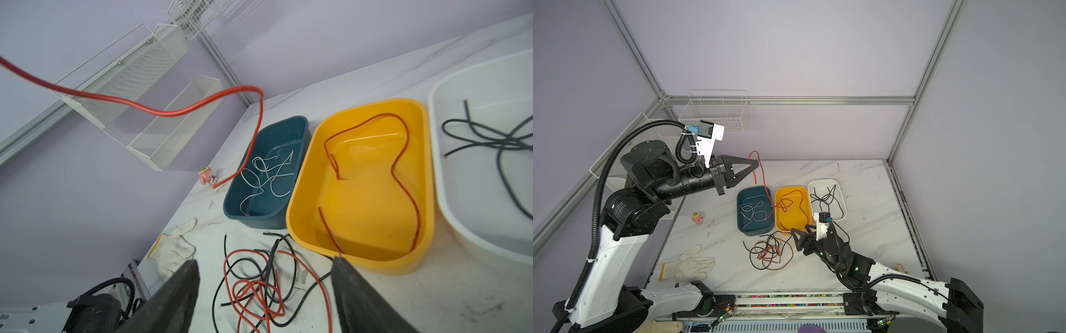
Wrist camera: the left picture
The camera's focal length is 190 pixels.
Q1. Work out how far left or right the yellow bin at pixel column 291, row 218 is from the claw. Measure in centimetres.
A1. 4.2 to the right

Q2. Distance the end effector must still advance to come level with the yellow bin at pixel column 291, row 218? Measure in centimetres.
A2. 14.3

